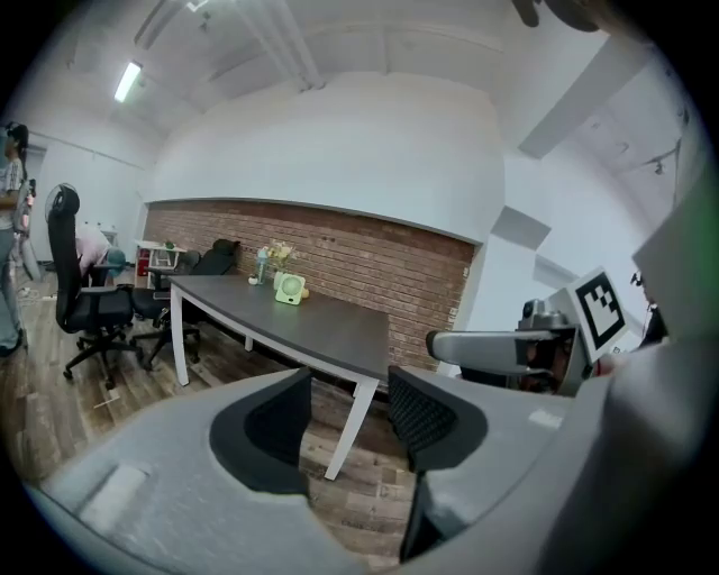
Q: Tell me how far into the scene pixel x=451, y=288 sits, measured from the camera. Report lengths in mm.
A: 1174 mm
Q: Taking pixel x=410, y=215 as the closer one, how much farther is pixel x=237, y=153 (mm)?
A: 259 mm
Q: Distance of pixel x=392, y=144 from the lens (mm)?
A: 1068 mm
Q: How far is pixel x=219, y=188 from me, looking through this camera (mm)?
A: 1387 mm
Q: Can you tell me which is farther away, pixel x=464, y=235 or pixel x=245, y=355?
A: pixel x=245, y=355
Q: Compute the norm of the vector from pixel x=451, y=288 to pixel x=245, y=355. Report lengths in mm.
A: 1886 mm
